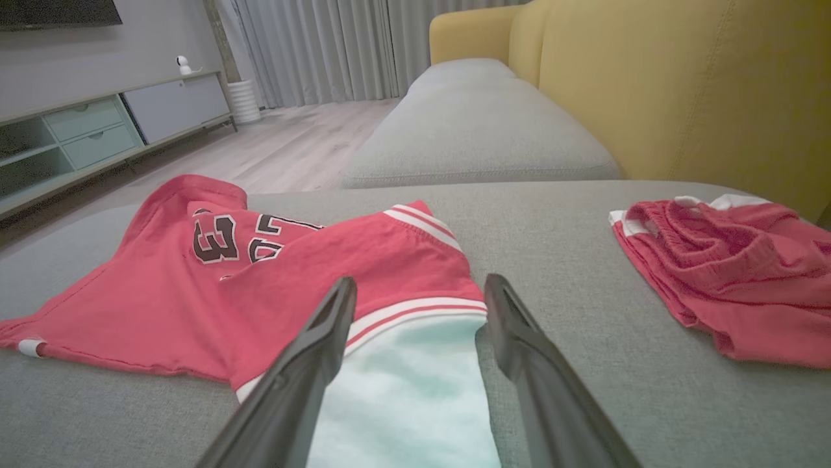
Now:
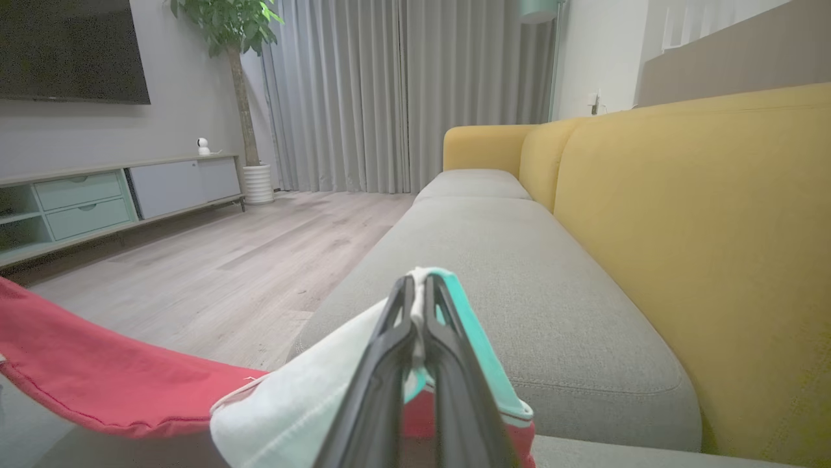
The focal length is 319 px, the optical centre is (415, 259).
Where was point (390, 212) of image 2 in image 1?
[382, 116]
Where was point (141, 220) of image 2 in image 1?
[147, 145]
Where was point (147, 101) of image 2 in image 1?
[118, 21]
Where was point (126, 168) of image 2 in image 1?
[120, 93]
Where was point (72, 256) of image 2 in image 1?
[91, 187]
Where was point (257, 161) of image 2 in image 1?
[238, 77]
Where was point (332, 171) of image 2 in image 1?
[316, 82]
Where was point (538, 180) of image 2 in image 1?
[525, 60]
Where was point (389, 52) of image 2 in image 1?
out of view
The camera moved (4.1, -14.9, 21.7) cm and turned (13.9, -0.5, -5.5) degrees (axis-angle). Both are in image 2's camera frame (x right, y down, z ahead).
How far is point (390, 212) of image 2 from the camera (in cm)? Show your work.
Match in image 1: (382, 116)
Lens distortion: small
Corrected for the turn = (382, 116) rotated by (-13.9, 0.5, 5.5) degrees = (396, 199)
Shift in y = 199 - 212 = -13 px
Pixels from centre = 199 - 259 = -60 px
Depth = (focal length * move down - pixels from centre * move ahead) / shift = (319 * (-14.9) - (-60) * 21.7) / (-13) = (-4753.1 - (-1302)) / (-13) = -3451.1 / (-13) = 265.5 cm
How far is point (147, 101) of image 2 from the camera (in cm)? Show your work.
Match in image 1: (118, 21)
Lens distortion: too large to triangulate
Depth ≈ 214.6 cm
